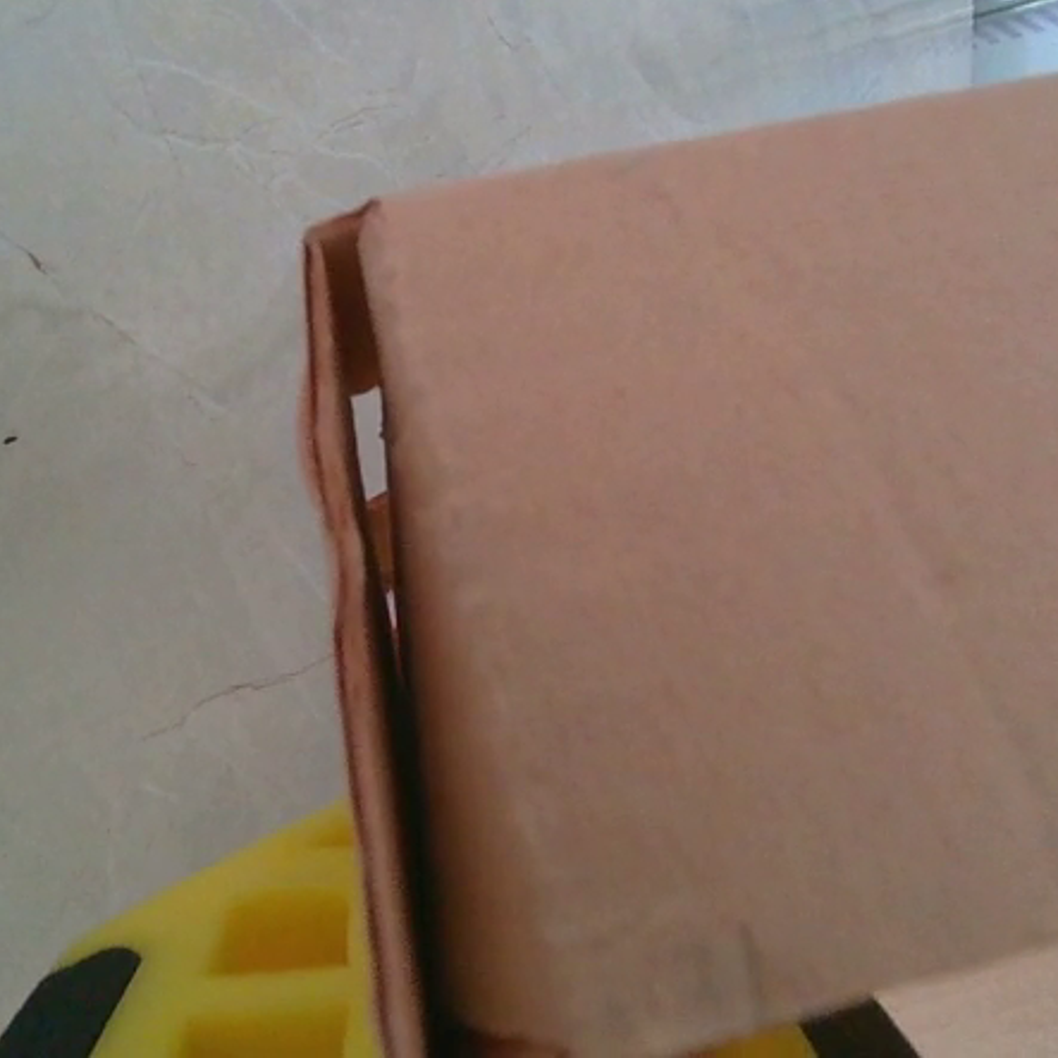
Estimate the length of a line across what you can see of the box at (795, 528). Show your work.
Actual size: about 5.3 cm
Edges: (744, 134), (856, 996)
Size in pixels = sqrt((856 - 744)^2 + (996 - 134)^2) = 869 px
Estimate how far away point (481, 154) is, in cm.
18.6
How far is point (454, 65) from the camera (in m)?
0.18
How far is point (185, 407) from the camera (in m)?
0.13
